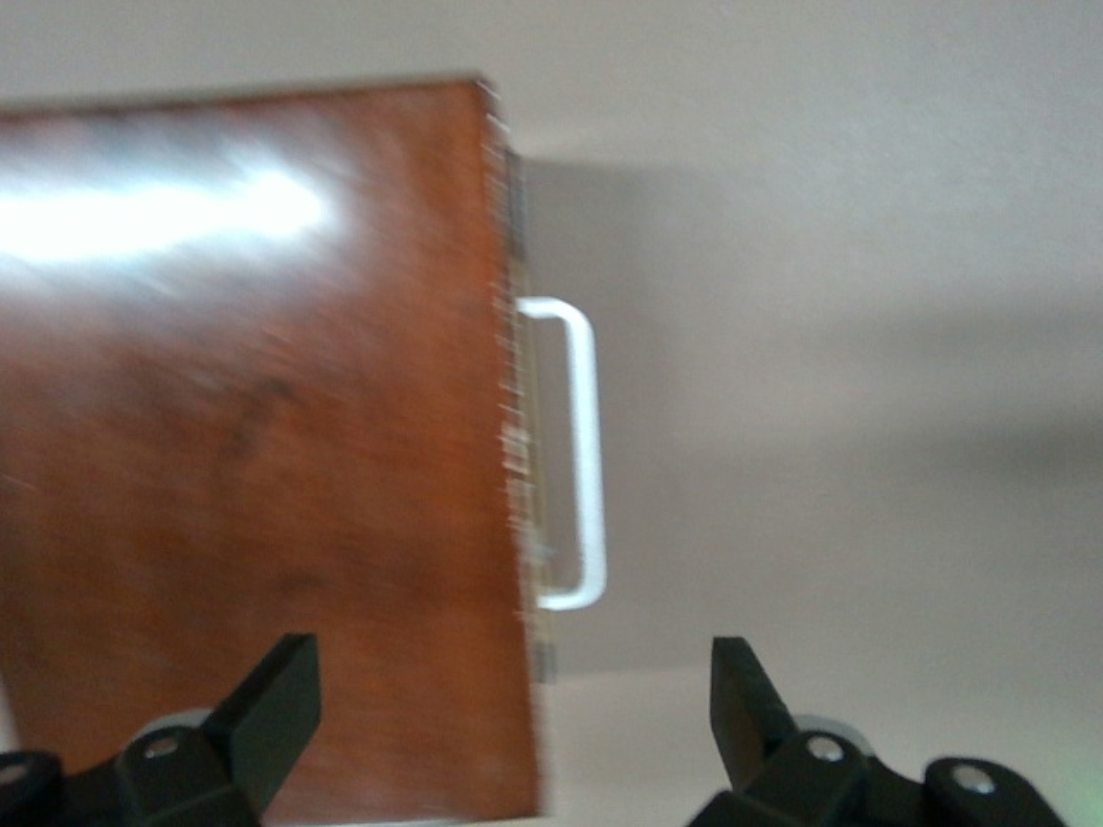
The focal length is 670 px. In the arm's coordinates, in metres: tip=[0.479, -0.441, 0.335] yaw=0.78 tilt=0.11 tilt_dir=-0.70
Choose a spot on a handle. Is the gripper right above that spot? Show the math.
Handle: at (583, 595)
Where the gripper would land: (530, 501)
Error right in the picture ≈ 0.033 m
Error up in the picture ≈ -0.148 m
Picture right, in the arm's axes = (cos(yaw), sin(yaw)) = (cos(0.78), sin(0.78)) = (0.711, 0.703)
Picture up, in the arm's axes = (-sin(yaw), cos(yaw)) = (-0.703, 0.711)
Move = error right * picture right + error up * picture up = 0.033 * (0.711, 0.703) + (-0.148) * (-0.703, 0.711) = (0.128, -0.082) m
New position = tip + move = (0.479, -0.441) + (0.128, -0.082) = (0.607, -0.523) m
Distance to move = sqrt(0.128^2 + (-0.082)^2) = 0.152 m
Lined up (within 0.02 m)? 0.152 >= 0.02, so no
